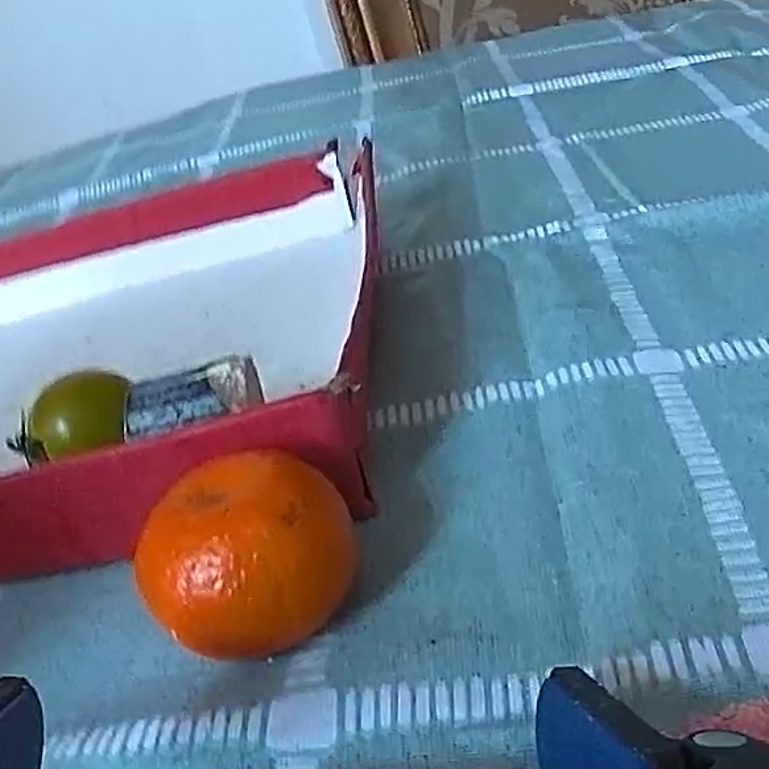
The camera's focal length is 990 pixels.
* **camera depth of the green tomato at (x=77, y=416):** 257 millimeters
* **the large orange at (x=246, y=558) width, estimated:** 43 millimeters
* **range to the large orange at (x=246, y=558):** 186 millimeters
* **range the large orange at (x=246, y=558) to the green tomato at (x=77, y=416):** 91 millimeters
